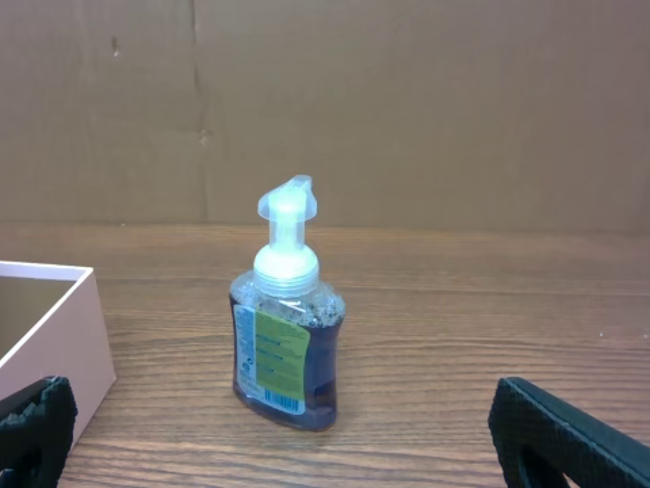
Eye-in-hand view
Work out how far the gripper fingertips are from the bottle at pixel (x=287, y=307). Answer in cm.
18.1 cm
